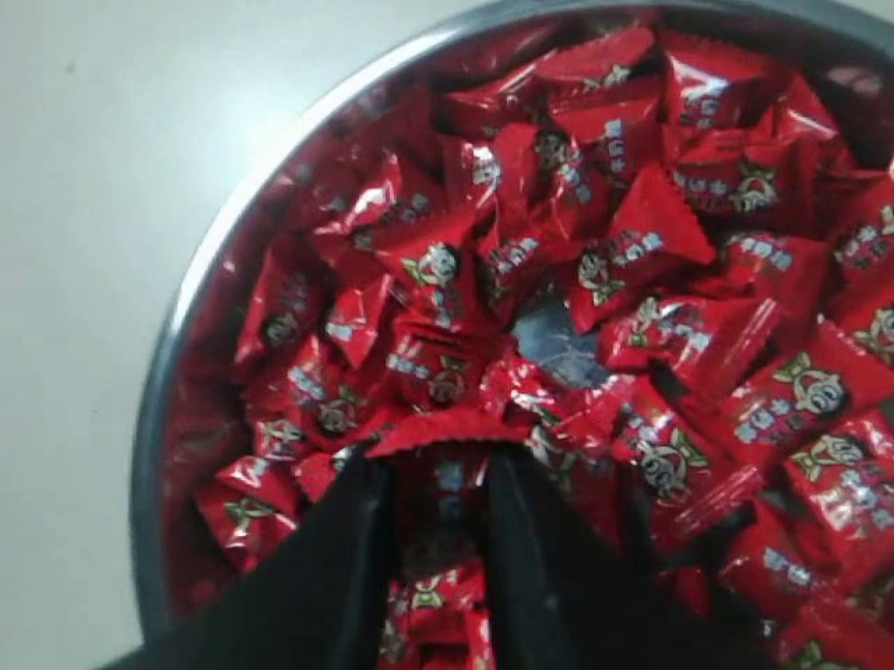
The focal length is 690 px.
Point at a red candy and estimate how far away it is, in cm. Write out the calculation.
Pixel: (657, 237)
Endpoints: (577, 271), (688, 209)
Size in pixels = sqrt((688 - 577)^2 + (271 - 209)^2) = 127 px
True size: about 3.2 cm
Depth = focal length * true size / size in pixels = 690 * 3.2 / 127 = 17.4 cm
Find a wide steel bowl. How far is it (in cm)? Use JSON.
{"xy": [190, 432], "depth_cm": 19.9}
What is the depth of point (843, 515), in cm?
14.2
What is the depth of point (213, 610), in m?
0.07
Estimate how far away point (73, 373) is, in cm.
26.5
